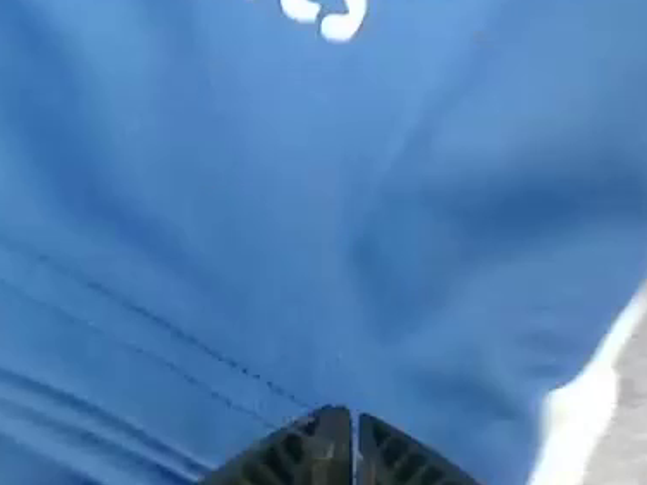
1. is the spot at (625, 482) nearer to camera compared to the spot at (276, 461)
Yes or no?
no
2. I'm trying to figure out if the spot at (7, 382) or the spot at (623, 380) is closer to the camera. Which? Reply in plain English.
Should be the spot at (7, 382).
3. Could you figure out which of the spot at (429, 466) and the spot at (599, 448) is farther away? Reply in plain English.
The farther one is the spot at (599, 448).
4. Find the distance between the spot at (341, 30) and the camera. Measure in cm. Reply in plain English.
It's roughly 13.9 centimeters from the lens.
